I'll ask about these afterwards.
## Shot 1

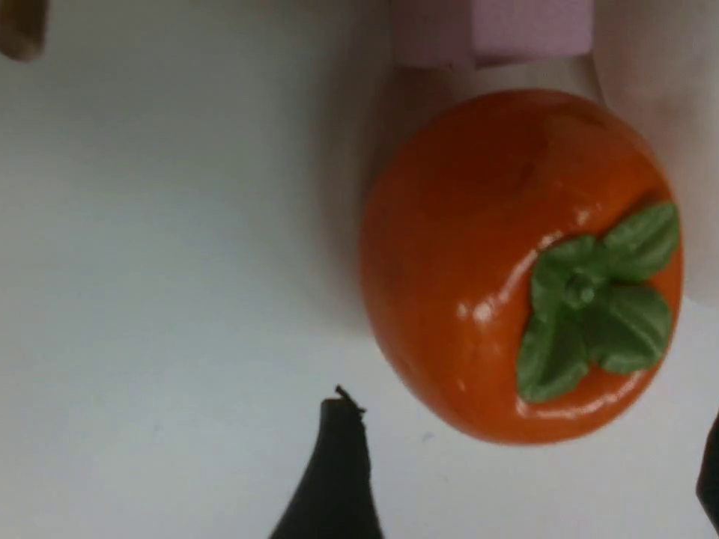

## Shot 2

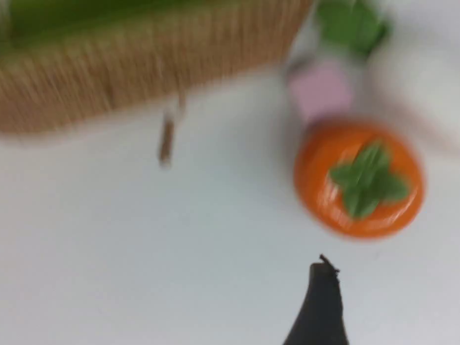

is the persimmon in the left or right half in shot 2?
right
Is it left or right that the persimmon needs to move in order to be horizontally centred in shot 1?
left
